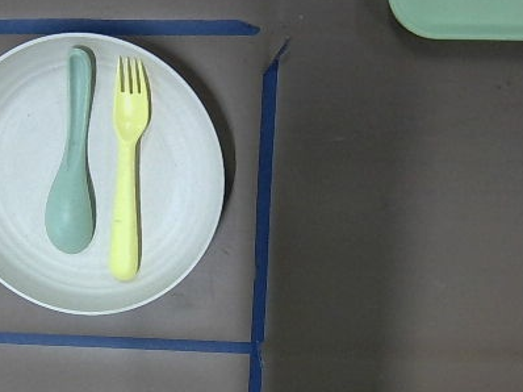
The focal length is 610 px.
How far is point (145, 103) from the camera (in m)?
0.434
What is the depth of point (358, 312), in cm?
47.2
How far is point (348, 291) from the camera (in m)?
0.468
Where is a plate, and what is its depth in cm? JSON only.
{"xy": [5, 141], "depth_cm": 45.3}
